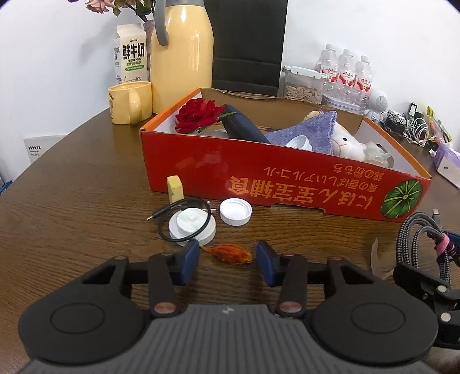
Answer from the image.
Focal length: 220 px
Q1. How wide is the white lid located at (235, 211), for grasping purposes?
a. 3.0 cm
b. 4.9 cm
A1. a. 3.0 cm

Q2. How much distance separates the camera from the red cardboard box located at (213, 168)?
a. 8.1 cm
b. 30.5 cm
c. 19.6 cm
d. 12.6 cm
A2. c. 19.6 cm

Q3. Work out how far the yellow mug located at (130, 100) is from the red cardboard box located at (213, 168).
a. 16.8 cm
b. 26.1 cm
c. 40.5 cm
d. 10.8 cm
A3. b. 26.1 cm

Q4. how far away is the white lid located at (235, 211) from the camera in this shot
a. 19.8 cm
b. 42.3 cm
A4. a. 19.8 cm

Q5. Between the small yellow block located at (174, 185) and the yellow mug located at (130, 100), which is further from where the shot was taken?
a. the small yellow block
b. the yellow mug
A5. b. the yellow mug

